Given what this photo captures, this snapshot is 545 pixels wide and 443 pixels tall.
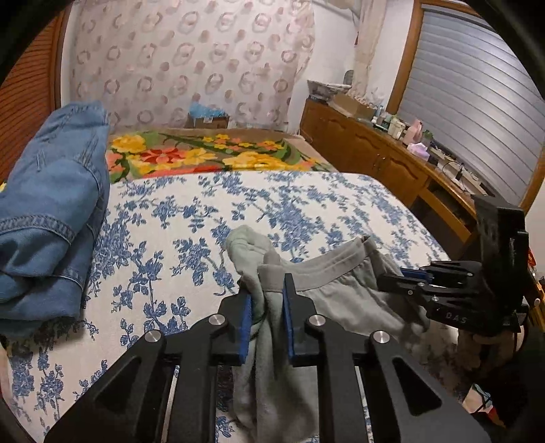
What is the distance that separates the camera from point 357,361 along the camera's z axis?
2.44 inches

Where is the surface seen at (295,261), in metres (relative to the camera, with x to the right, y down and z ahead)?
(0.030, 0.034, 0.219)

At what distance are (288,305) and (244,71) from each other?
1976 mm

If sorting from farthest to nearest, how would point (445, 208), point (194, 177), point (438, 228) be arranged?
point (438, 228), point (445, 208), point (194, 177)

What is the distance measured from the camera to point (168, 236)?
208 millimetres

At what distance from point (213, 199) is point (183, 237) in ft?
0.249

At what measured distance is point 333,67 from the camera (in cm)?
162.0

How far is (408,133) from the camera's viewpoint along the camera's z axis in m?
1.226

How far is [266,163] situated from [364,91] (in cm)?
146.8

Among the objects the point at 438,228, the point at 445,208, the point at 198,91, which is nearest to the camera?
the point at 445,208

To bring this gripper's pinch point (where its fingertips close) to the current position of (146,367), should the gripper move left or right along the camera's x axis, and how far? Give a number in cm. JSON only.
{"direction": "left", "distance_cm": 3.8}

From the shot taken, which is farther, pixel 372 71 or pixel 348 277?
pixel 372 71

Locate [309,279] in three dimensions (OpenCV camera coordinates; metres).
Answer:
(0.037, 0.044, 0.177)

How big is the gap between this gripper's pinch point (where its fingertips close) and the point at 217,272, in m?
0.076

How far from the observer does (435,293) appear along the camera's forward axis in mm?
137

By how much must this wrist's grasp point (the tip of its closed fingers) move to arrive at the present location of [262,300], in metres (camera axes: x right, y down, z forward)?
(-0.002, 0.002, -0.025)

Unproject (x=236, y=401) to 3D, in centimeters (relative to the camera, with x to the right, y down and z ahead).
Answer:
(-1.9, 10.7, 9.7)

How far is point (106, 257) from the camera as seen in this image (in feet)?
0.545

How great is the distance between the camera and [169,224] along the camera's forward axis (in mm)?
219

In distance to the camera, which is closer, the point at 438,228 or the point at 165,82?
the point at 438,228

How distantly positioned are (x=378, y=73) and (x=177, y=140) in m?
1.843

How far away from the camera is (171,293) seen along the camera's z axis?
163mm

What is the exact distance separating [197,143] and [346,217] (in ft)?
3.149

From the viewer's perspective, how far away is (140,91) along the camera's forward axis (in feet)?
4.034

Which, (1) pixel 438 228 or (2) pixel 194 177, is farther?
(1) pixel 438 228

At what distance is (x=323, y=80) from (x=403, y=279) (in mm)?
2242

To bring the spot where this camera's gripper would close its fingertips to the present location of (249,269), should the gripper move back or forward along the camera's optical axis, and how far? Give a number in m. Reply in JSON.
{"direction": "back", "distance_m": 0.021}
